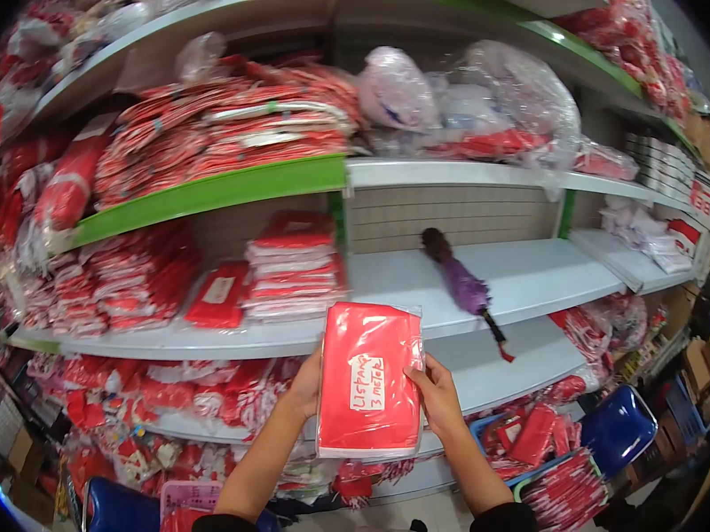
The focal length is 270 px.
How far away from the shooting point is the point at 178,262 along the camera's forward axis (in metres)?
0.59

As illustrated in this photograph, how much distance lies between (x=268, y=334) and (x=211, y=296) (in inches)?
7.00

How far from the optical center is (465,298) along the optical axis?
53.3 centimetres

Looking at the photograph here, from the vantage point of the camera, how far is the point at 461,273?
0.59 m

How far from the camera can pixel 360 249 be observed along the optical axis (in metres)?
0.81

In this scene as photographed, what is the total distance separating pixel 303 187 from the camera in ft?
1.14

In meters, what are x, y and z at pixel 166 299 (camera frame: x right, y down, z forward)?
(-0.450, 0.080, 0.534)

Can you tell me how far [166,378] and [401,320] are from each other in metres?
0.74

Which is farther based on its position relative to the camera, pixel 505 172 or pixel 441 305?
pixel 441 305

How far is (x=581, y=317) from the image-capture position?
876 millimetres

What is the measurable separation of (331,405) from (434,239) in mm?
548

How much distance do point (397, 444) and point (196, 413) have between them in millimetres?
641

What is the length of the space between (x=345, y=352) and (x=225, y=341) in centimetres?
26.7

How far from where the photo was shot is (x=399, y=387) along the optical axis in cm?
36.1

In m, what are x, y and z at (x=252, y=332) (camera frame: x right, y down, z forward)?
(-0.207, 0.135, 0.514)

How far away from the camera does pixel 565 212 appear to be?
2.741 ft

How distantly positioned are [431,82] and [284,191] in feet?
0.96

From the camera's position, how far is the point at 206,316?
529 mm

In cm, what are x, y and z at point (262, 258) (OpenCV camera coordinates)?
(-17.3, -1.4, 49.1)
